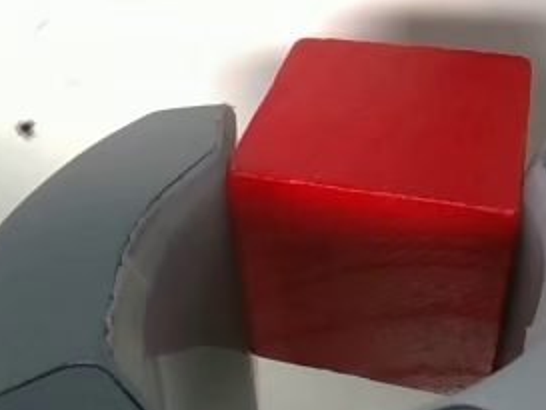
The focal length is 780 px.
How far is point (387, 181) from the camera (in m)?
0.102
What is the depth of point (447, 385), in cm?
11.8
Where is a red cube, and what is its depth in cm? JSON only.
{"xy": [383, 155], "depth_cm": 10.7}
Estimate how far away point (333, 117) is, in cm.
11.5
